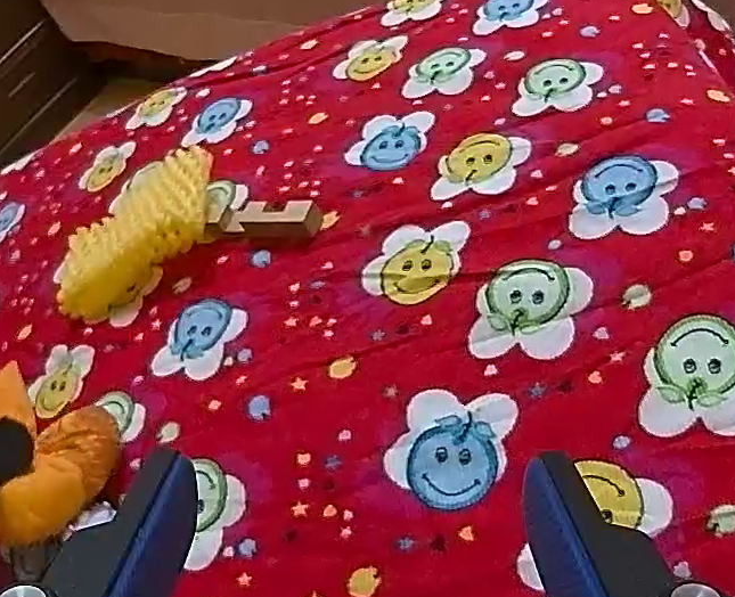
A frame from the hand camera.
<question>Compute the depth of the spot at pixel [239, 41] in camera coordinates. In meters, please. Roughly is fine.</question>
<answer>1.24</answer>
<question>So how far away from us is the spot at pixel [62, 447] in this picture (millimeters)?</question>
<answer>222</answer>
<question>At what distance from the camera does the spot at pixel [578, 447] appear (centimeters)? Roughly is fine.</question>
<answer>18</answer>
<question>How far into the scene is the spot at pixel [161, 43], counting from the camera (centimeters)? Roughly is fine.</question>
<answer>143</answer>
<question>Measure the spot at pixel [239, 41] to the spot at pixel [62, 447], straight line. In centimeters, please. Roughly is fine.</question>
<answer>115</answer>
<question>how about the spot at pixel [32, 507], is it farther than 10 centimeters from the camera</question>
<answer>Yes.</answer>
